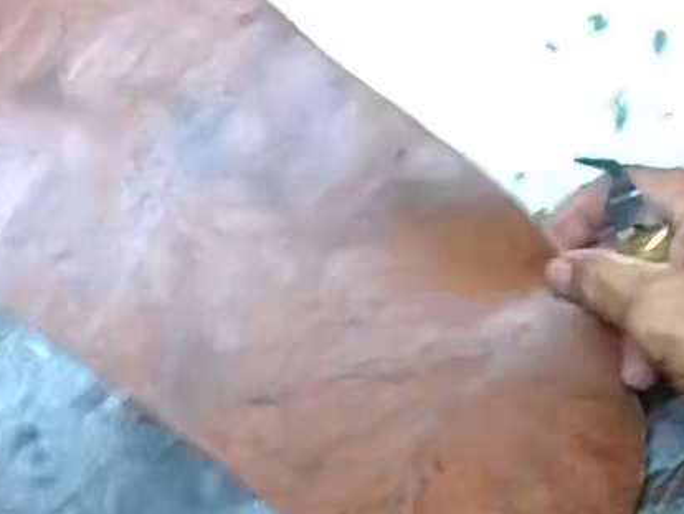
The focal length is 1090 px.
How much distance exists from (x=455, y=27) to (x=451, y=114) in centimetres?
3.6

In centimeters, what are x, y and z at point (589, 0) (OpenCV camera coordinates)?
(10.0, -10.3, 44.8)

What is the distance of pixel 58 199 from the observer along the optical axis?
430 mm

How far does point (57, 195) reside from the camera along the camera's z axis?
430 millimetres

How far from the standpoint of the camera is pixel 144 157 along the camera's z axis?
1.416 feet

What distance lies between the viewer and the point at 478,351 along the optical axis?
419 millimetres

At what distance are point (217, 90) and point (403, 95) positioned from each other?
0.07 meters

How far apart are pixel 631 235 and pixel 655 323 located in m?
0.04

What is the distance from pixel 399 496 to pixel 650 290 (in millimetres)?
130

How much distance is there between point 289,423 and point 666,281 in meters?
0.15

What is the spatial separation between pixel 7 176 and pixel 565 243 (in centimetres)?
21.6

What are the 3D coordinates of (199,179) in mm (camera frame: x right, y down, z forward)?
(-56, -30, 433)

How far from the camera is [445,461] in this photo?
1.369 ft

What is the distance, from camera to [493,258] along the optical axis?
16.49 inches

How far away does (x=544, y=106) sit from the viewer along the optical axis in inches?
17.47

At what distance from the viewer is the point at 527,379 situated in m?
0.41

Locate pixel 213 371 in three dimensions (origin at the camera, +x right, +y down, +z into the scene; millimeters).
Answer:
(-50, 45, 425)

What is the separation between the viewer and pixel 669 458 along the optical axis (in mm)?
421
